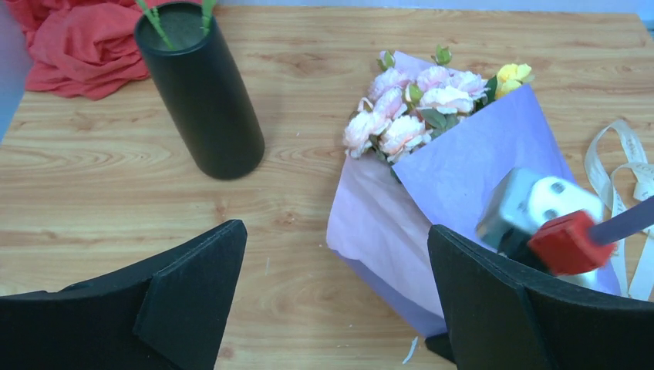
Input: Measured from the camera, is the spot at (52, 210) farther than the spot at (182, 35)?
Output: yep
Input: Is the spot at (400, 98) nearer to the camera than the spot at (410, 181), or the other way round?
Output: the spot at (410, 181)
Input: At what distance from the camera does the spot at (92, 163) appear? A rough figure will do.
Output: 46 centimetres
Input: what is distance of the spot at (194, 153) to the camera
A rough figure will do.
Output: 41 centimetres
Input: Compute the depth of the spot at (391, 206) in camera coordinates. A rough figure will do.
Output: 44 centimetres
Input: what's the real distance the spot at (92, 163) to the spot at (400, 98)
A rough figure will do.
Output: 44 centimetres
